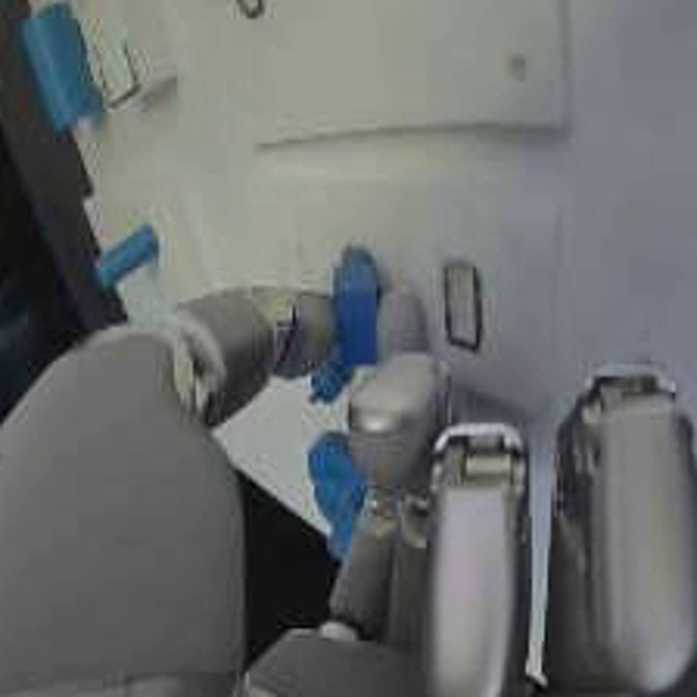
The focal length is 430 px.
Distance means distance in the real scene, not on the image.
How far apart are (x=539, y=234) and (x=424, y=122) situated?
0.131 ft

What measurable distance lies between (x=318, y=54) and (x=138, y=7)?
4.20 inches

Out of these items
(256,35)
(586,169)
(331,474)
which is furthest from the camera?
(331,474)

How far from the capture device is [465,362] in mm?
147

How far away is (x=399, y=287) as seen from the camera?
0.494ft

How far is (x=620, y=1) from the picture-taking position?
71 mm

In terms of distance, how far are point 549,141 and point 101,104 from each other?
25.8cm

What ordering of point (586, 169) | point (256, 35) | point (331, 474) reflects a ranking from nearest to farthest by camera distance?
point (586, 169)
point (256, 35)
point (331, 474)

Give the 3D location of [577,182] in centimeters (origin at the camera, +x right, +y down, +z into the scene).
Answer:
(5.7, -3.4, 9.6)

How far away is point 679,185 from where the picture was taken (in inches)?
3.14

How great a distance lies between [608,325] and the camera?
0.354 feet

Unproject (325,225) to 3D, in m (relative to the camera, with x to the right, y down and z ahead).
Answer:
(-0.009, -0.038, 0.161)

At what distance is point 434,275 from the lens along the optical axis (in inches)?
5.49

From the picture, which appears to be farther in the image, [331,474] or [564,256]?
[331,474]

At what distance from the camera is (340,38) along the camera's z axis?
0.117 metres

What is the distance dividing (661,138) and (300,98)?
10.9cm

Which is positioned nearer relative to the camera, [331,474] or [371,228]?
[371,228]

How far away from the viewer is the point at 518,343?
5.14 inches

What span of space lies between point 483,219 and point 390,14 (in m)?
0.053

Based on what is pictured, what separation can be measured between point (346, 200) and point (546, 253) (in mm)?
70

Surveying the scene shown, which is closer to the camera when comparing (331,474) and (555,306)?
(555,306)

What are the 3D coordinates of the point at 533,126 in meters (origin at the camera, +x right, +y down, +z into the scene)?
(0.046, -0.045, 0.097)

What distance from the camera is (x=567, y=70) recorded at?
8.5cm
